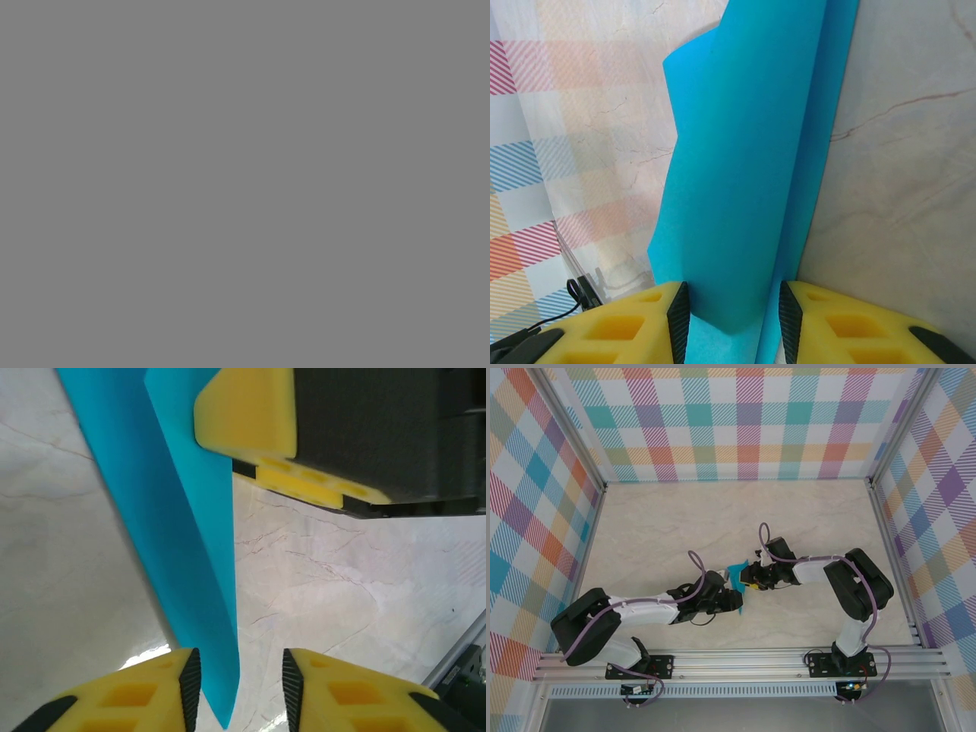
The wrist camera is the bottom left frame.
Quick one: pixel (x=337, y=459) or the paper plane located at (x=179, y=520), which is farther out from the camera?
The paper plane located at (x=179, y=520) is the farther one.
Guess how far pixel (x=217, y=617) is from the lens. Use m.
Looks like 0.111m.
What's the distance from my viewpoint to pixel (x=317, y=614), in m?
The camera is 0.182m from pixel (x=317, y=614).
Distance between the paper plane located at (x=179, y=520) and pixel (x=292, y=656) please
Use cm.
Best guess: 5.7cm.
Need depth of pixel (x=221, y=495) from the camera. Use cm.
10.5cm from the camera.
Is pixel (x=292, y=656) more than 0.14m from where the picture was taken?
No
